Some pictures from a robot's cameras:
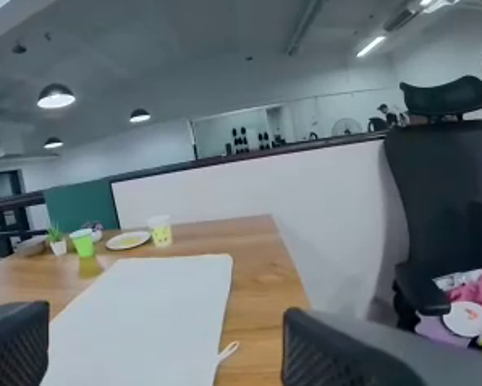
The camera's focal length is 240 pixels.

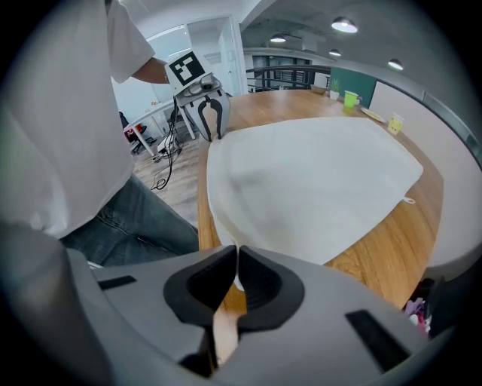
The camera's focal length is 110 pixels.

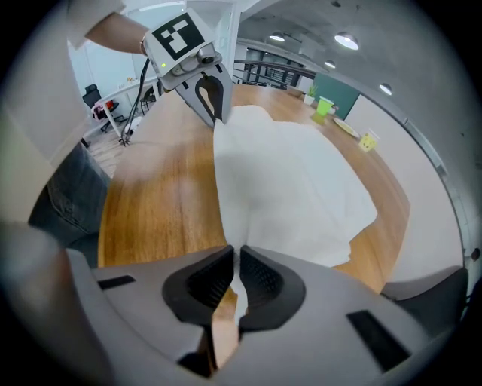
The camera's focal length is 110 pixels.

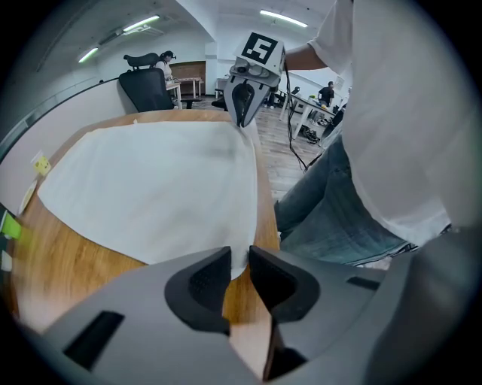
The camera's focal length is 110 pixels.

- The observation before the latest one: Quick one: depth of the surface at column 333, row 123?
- 39 cm
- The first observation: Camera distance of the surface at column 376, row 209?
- 94 cm
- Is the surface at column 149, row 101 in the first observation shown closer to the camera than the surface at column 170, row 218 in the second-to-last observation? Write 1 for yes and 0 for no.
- 0
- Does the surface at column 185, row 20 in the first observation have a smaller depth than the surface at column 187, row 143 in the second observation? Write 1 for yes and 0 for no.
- 0
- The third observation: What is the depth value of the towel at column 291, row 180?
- 16 cm
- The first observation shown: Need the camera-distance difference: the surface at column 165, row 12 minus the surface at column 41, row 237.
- 216 cm
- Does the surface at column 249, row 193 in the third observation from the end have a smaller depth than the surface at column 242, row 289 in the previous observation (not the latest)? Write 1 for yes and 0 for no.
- 0
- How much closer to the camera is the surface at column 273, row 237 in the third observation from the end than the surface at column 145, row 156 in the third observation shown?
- 5 cm
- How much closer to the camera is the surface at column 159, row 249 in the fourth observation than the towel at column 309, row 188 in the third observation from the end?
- 6 cm
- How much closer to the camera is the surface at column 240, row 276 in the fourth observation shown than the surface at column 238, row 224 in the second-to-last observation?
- 3 cm
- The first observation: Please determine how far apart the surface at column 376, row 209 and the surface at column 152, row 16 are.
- 366 cm
